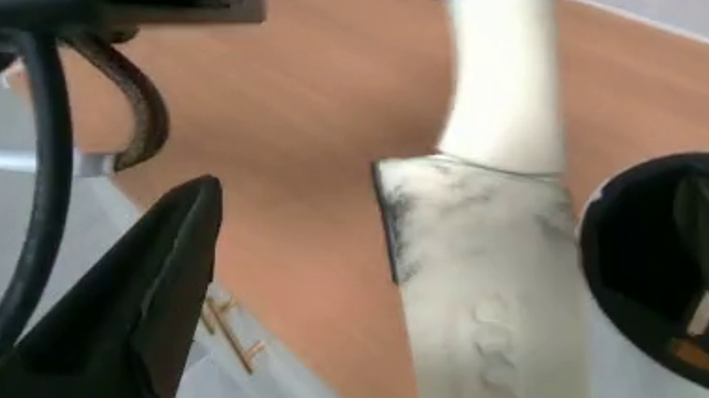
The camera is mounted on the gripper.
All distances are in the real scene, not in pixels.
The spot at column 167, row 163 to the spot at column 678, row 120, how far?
Estimated: 56.3 cm.
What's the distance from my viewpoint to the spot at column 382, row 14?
It's about 88.4 cm away.
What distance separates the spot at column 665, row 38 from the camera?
Around 72.4 cm.
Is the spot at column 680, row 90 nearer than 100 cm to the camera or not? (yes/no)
yes
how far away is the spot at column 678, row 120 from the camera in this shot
I'd estimate 61.9 cm.
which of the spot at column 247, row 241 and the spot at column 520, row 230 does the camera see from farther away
The spot at column 247, row 241 is farther.
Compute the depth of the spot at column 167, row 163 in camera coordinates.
Approximately 71.6 cm.
